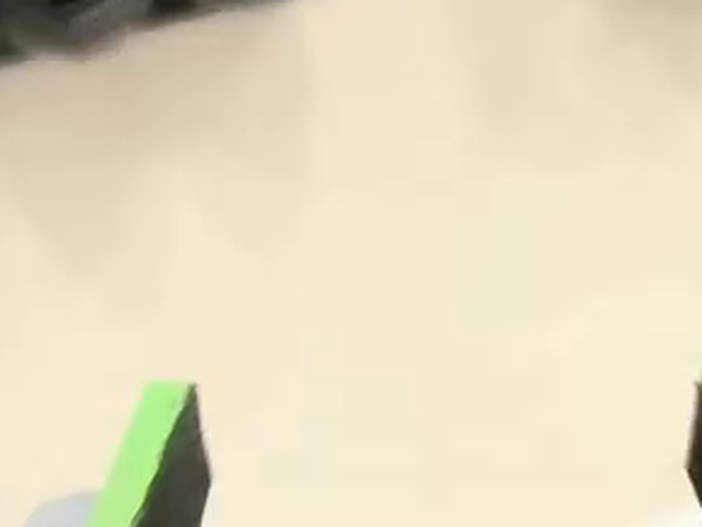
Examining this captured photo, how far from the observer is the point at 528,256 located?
50.8 centimetres

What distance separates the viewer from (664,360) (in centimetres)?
54.8

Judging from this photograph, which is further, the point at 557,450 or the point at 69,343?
the point at 557,450

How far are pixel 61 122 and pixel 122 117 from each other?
3.1cm

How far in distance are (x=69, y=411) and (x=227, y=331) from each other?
0.296 ft

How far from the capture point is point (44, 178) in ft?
1.35

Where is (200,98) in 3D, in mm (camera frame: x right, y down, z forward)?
(-77, -82, 437)

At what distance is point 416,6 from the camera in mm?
478

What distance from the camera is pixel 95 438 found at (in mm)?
424

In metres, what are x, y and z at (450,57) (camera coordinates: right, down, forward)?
(0.056, -0.116, 0.486)

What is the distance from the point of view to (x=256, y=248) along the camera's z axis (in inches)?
17.74

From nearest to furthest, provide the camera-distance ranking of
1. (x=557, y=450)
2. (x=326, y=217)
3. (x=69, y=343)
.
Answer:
1. (x=69, y=343)
2. (x=326, y=217)
3. (x=557, y=450)

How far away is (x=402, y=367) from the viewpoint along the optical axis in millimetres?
482

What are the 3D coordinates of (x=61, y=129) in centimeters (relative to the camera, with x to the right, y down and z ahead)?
(-14.3, -6.2, 41.4)

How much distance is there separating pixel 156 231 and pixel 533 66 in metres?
0.24

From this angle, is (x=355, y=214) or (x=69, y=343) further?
(x=355, y=214)

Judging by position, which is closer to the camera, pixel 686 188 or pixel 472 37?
pixel 472 37

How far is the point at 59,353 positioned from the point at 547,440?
0.28 m

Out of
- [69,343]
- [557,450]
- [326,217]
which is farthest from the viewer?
[557,450]

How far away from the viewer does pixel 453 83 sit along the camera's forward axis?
48.8cm

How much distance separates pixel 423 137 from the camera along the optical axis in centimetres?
48.2

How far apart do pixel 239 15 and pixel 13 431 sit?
9.42 inches

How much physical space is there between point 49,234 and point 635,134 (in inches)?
13.98
